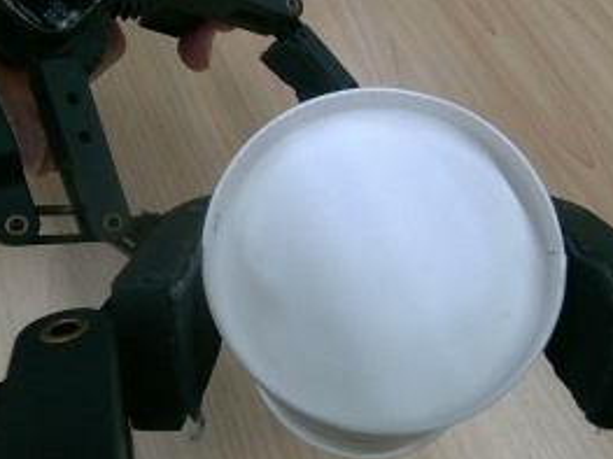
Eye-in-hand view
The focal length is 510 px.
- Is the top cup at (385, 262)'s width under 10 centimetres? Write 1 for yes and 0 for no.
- 1
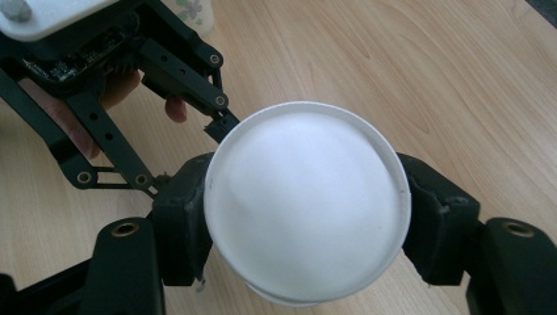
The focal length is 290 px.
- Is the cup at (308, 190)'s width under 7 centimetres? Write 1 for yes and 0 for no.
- 1
